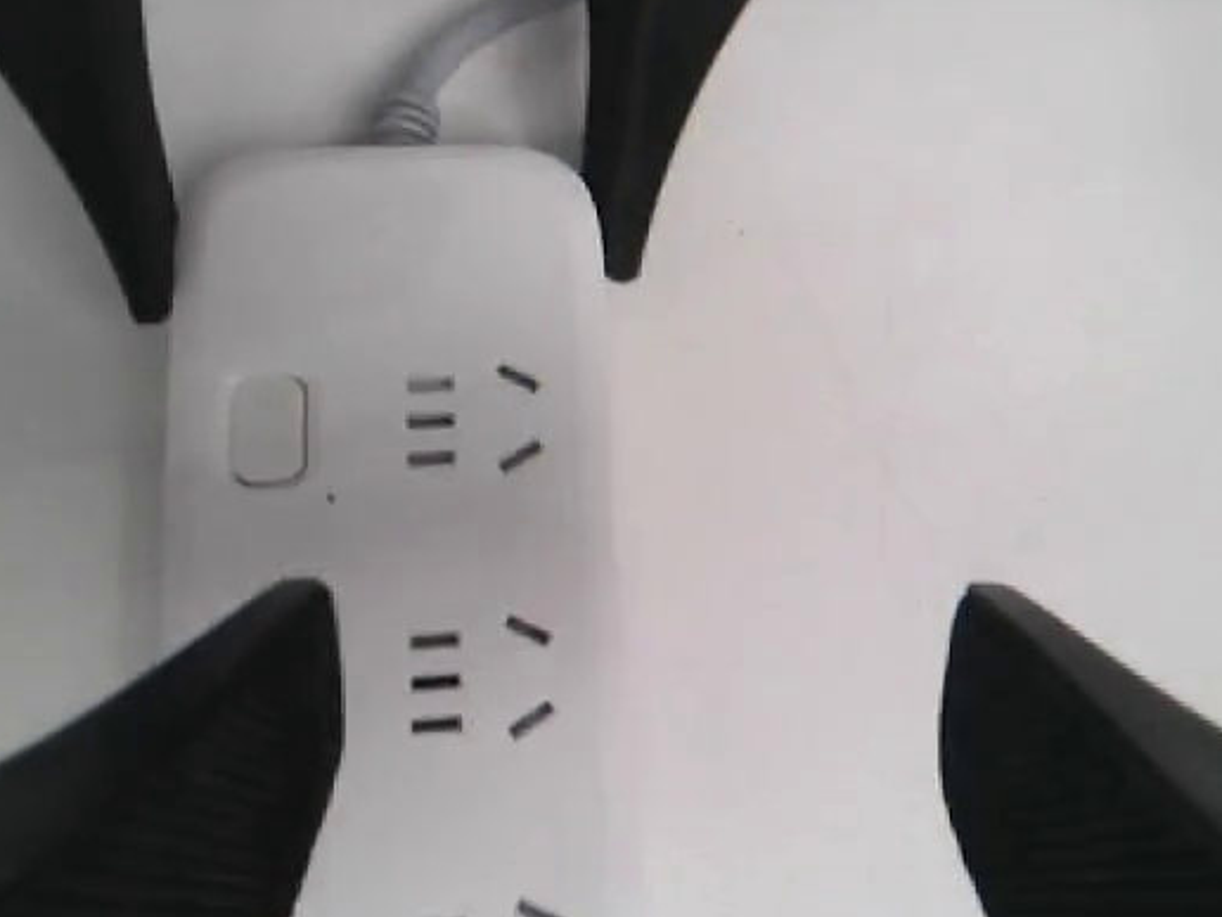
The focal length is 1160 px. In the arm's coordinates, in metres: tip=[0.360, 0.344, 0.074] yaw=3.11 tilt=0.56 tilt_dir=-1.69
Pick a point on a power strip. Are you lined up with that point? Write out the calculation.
Power strip: at (389, 413)
Going straight down, the gripper lands at: (604, 698)
Gap right in the picture ≈ -0.036 m
Gap up in the picture ≈ 0.044 m
Picture right, in the arm's axes = (cos(yaw), sin(yaw)) = (cos(3.11), sin(3.11)) = (-1.000, 0.032)
Picture up, in the arm's axes = (-sin(yaw), cos(yaw)) = (-0.032, -1.000)
Move = gap right × picture right + gap up × picture up = -0.036 × (-1.000, 0.032) + 0.044 × (-0.032, -1.000) = (0.035, -0.045) m
Goal = tip + move = (0.360, 0.344) + (0.035, -0.045) = (0.395, 0.299) m
Length of the move = √(0.035² + (-0.045)²) = 0.057 m
Lined up (within 0.02 m)? 0.057 ≥ 0.02, so no
